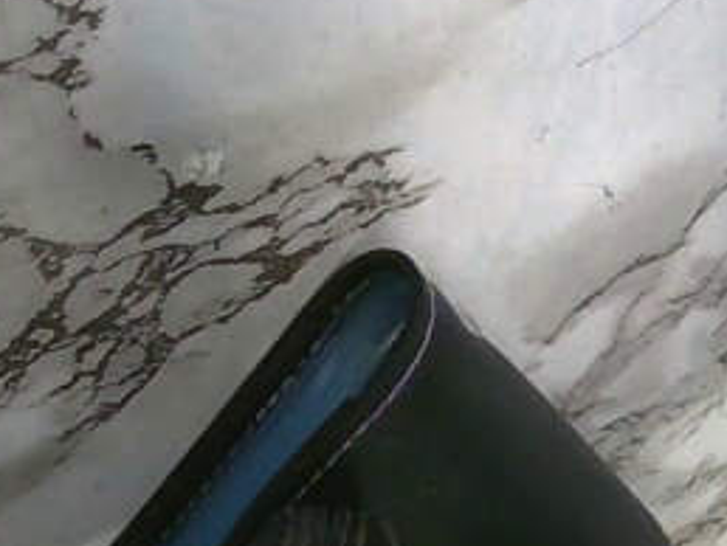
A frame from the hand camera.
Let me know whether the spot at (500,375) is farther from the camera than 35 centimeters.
no
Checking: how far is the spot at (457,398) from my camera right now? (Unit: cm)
Roughly 15.4 centimeters from the viewpoint.
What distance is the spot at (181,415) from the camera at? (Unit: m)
Close to 0.149 meters.
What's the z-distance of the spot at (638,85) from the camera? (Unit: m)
Depth: 0.185 meters.
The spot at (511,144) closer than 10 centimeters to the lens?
no
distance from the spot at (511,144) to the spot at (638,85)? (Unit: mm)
Roughly 29 millimeters in a straight line.
